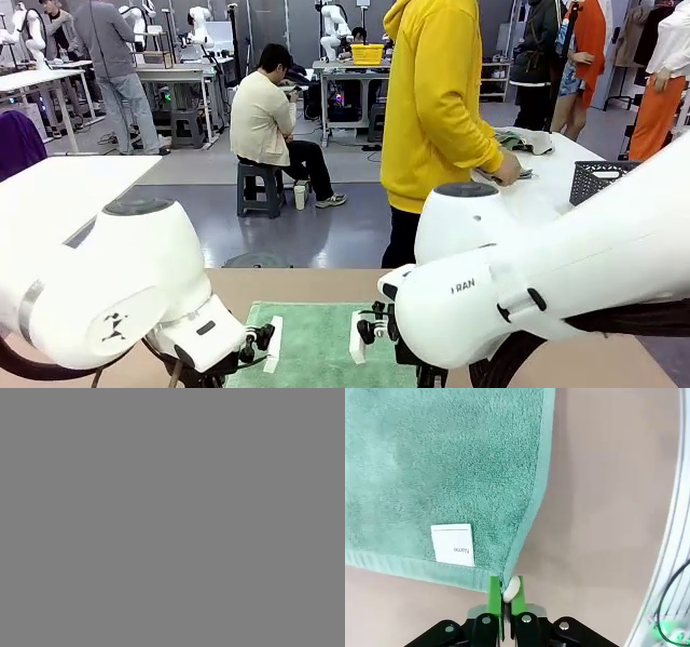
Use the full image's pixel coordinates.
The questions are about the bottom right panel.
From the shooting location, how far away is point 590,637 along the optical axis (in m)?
0.09

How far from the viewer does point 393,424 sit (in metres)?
0.15

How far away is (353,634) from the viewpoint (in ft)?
0.70

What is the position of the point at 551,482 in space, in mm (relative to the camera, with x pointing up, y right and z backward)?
(26, 25, -169)

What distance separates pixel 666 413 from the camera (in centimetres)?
15.3

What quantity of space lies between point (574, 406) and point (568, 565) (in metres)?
0.12

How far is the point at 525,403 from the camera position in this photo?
0.474 ft

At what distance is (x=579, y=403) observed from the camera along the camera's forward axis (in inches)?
6.06

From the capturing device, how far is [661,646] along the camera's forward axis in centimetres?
34.8

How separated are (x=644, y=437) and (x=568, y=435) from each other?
6.3cm

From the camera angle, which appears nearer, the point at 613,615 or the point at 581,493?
the point at 581,493

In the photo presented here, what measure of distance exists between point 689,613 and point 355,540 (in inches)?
21.88

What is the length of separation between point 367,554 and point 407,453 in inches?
3.91

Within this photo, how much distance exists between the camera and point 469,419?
5.82 inches

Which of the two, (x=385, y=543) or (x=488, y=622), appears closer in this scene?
(x=488, y=622)

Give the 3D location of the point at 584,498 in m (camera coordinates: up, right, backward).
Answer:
(0.014, 0.051, -0.172)
